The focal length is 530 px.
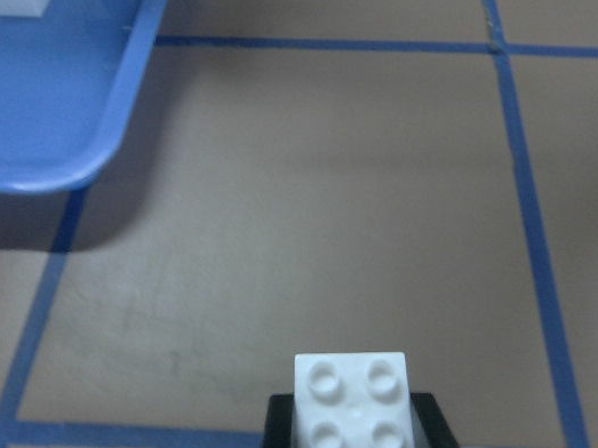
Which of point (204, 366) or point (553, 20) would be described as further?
point (553, 20)

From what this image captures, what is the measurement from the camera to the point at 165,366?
235 mm

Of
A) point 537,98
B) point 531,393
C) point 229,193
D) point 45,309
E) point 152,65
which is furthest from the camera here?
point 152,65

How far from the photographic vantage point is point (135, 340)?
242mm

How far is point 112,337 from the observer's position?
24.4 cm

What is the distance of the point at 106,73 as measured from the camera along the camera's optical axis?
337 millimetres

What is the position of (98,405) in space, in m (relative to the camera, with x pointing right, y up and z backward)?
(-0.086, -0.078, -0.228)

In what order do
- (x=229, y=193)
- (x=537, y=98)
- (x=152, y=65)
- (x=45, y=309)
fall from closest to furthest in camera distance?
(x=45, y=309) → (x=229, y=193) → (x=537, y=98) → (x=152, y=65)

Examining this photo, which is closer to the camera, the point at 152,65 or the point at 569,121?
the point at 569,121

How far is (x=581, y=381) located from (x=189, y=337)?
0.172 metres

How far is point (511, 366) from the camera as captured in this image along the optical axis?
22.6cm

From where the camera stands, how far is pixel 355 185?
0.282m

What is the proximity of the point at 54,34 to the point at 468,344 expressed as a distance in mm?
326

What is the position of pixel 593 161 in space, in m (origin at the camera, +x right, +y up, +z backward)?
(0.160, 0.034, -0.282)

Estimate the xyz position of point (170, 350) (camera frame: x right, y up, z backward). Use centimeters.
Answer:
(-5.8, -5.7, -23.9)

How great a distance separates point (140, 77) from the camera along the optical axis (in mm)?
290

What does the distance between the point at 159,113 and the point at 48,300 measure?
12.5 cm

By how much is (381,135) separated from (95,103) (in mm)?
172

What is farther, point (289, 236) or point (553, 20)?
point (553, 20)

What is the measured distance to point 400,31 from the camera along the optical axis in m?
0.347

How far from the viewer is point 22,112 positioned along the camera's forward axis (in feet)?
1.059

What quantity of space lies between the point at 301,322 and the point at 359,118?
130 millimetres

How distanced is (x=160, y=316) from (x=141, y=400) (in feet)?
0.127
